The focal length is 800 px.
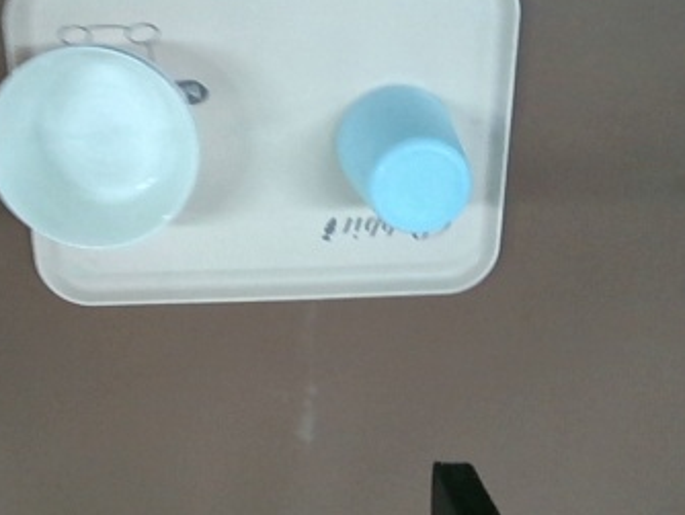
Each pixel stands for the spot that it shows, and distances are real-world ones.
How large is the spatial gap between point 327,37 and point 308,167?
0.274 feet

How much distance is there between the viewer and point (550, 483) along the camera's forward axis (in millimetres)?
648

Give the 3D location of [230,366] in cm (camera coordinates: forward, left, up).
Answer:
(56.8, 8.0, -7.6)

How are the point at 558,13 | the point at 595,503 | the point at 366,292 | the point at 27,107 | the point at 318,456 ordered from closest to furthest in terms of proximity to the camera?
1. the point at 27,107
2. the point at 558,13
3. the point at 366,292
4. the point at 318,456
5. the point at 595,503

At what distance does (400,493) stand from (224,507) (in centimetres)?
13.5

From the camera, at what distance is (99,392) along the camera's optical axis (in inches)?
22.22

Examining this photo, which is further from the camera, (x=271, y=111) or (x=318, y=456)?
(x=318, y=456)

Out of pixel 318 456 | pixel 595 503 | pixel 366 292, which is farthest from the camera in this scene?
pixel 595 503

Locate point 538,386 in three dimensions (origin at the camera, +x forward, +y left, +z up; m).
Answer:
(0.608, -0.140, -0.092)

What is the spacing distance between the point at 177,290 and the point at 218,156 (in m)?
0.10

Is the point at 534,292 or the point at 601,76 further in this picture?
the point at 534,292

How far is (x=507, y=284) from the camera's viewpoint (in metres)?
0.57

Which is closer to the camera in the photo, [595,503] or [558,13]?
[558,13]

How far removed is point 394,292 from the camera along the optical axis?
555mm

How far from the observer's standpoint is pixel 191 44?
46.4 centimetres

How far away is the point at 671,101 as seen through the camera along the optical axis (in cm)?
52.3

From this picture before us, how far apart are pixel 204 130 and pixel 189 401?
8.04 inches

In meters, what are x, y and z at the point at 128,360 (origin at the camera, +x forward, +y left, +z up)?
(0.556, 0.151, -0.072)

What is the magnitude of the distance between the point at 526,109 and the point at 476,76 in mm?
41

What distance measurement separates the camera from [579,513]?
665mm

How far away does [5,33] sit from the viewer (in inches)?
17.58

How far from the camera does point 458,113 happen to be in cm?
50.6

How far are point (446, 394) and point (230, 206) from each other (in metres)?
0.21
